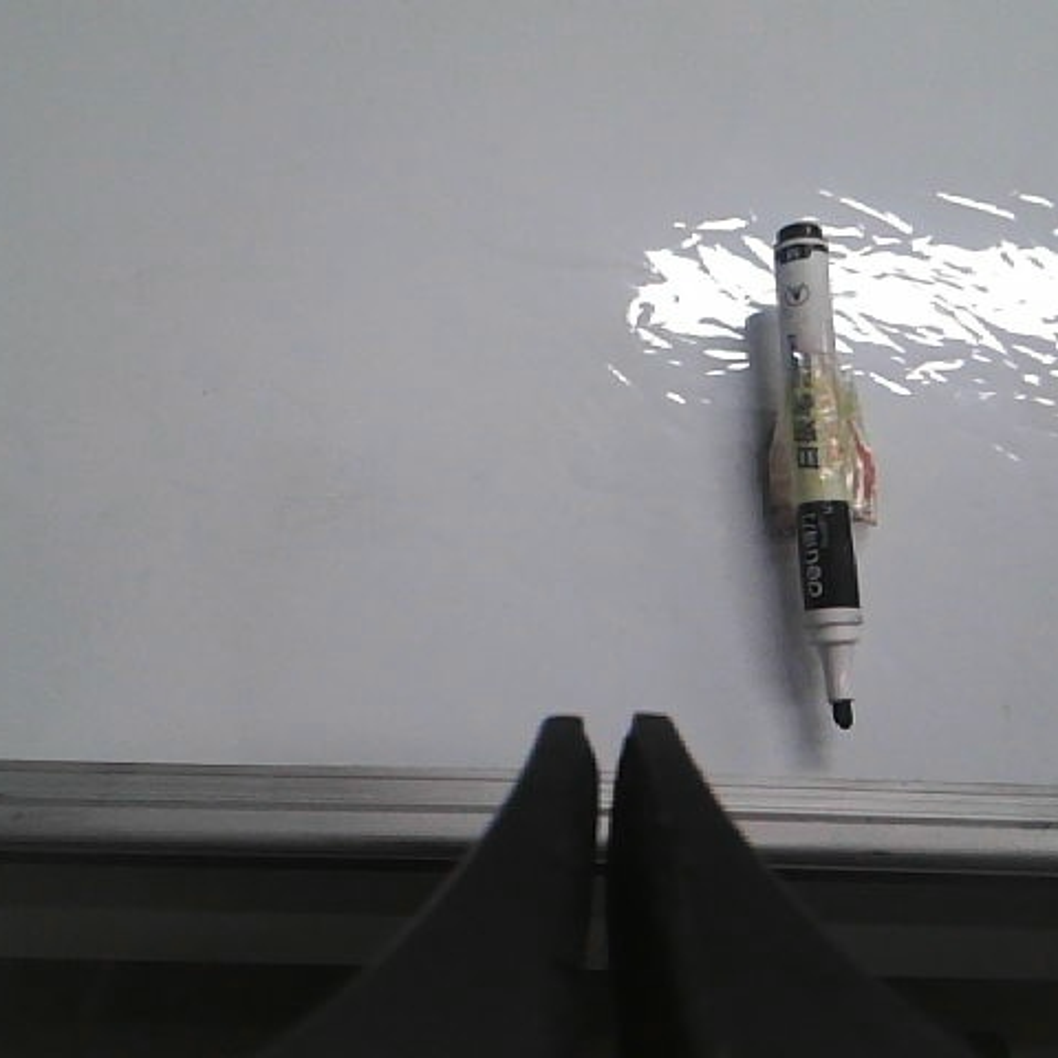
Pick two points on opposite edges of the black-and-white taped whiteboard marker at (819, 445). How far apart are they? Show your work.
True span ~ 13.8 cm
Endpoints: (801, 221), (842, 726)
Span in the image = sqrt((842 - 801)**2 + (726 - 221)**2) = 507 px
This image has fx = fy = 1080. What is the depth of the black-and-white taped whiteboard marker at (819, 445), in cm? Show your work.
Depth = focal length * true span / span in the image = 1080 * 13.8 / 507 = 29.4 cm
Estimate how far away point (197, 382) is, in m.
0.303
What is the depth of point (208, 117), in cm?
32.8
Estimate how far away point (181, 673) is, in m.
0.280
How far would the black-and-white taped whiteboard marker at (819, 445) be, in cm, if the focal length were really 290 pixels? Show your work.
Depth = focal length * true span / span in the image = 290 * 13.8 / 507 = 7.9 cm
